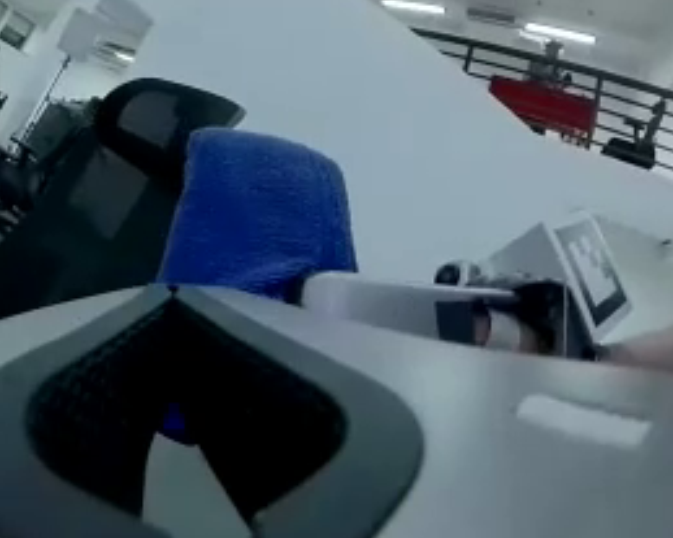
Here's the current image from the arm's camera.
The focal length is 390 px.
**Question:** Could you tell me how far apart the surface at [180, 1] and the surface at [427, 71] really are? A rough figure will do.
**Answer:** 2.7 m

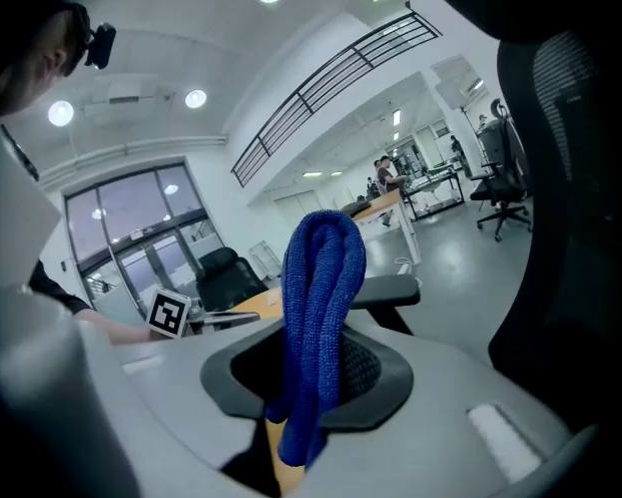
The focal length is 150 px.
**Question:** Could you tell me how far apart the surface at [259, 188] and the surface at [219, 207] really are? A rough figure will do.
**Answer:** 1.3 m

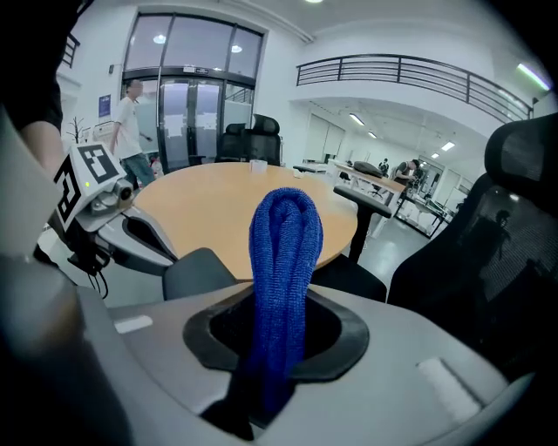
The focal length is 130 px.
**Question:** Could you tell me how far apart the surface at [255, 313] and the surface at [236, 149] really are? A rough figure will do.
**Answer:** 2.1 m

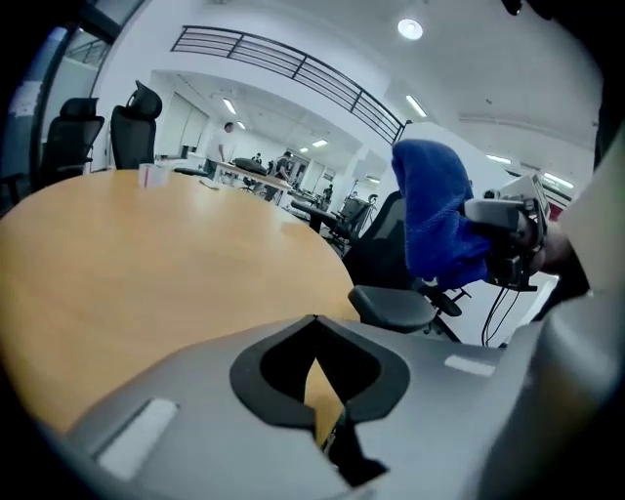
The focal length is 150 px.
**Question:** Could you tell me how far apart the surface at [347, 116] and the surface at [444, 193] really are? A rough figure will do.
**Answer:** 4.0 m

